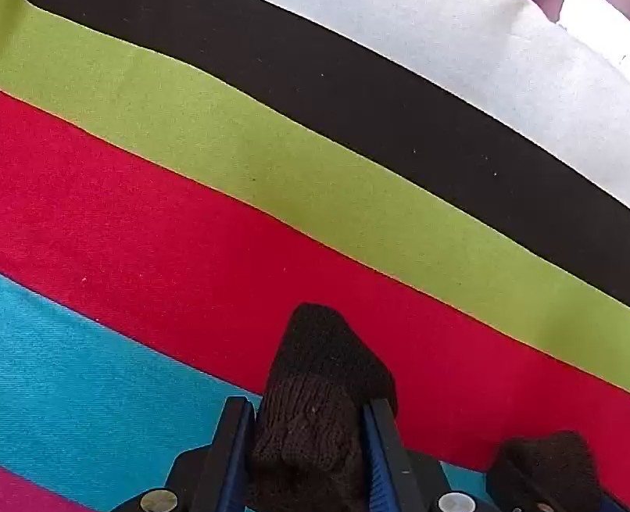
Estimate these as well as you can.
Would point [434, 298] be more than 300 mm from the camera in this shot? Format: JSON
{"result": false}
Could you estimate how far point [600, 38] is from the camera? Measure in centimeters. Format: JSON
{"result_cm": 21.8}
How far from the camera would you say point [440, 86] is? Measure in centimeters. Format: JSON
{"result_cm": 19.3}
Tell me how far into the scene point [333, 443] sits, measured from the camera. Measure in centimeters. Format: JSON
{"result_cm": 10.0}
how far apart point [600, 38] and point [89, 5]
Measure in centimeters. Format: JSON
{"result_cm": 26.0}
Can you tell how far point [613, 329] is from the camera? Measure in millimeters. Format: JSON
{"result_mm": 216}
